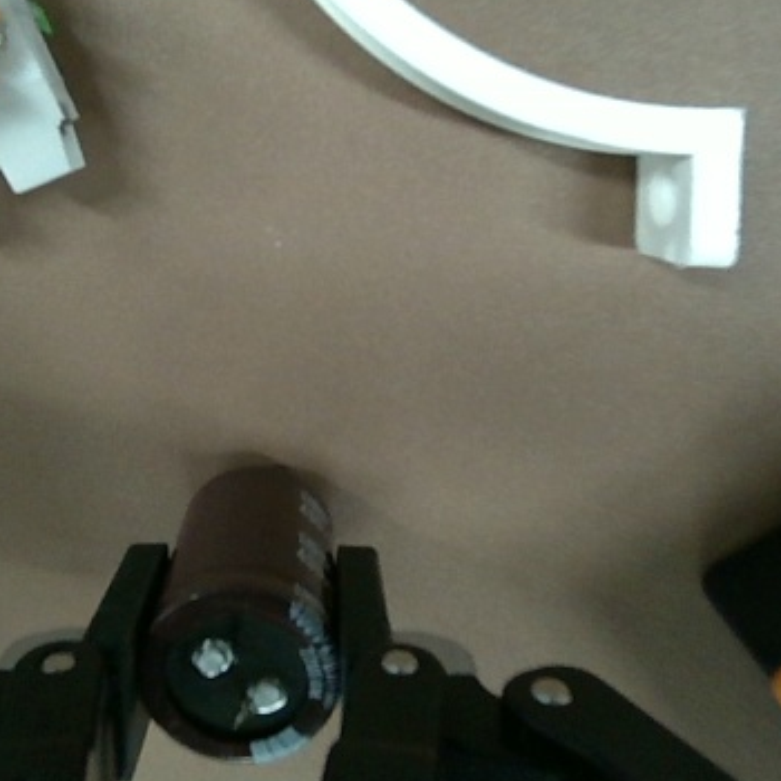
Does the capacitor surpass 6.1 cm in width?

nope

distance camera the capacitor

approx. 12.4 cm

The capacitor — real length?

approx. 5.0 cm

